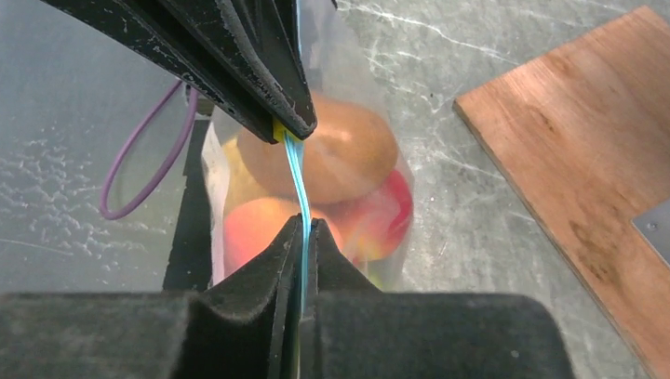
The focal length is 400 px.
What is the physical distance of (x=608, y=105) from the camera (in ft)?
1.235

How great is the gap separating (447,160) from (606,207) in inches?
5.38

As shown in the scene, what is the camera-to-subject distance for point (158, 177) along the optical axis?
16.14 inches

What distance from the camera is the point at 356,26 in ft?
1.490

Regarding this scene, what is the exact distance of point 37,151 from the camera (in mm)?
442

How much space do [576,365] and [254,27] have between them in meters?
0.349

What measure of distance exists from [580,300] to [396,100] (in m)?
0.242

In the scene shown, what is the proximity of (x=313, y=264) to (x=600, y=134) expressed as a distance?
0.370m

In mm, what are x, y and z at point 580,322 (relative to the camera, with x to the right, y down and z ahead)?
(196, 107, 331)

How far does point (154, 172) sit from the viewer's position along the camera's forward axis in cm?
41.6

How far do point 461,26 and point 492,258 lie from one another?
0.835ft

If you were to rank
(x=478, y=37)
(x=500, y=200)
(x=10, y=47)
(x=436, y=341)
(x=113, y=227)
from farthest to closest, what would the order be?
(x=10, y=47) → (x=478, y=37) → (x=113, y=227) → (x=500, y=200) → (x=436, y=341)

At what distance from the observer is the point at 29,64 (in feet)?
1.604

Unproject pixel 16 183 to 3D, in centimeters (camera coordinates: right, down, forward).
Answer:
(-35.2, -0.7, 43.1)

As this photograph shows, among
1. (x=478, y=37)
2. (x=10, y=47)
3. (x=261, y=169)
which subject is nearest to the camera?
(x=261, y=169)

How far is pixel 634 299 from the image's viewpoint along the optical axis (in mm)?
322

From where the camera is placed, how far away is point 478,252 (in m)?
0.358

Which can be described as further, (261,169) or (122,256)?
(122,256)

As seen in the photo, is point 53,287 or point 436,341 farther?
point 53,287

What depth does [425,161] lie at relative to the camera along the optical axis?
0.392 m

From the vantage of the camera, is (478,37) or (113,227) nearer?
(113,227)

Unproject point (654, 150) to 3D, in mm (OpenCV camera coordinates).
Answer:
(280, -35, 358)

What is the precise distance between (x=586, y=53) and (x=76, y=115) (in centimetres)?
55.2
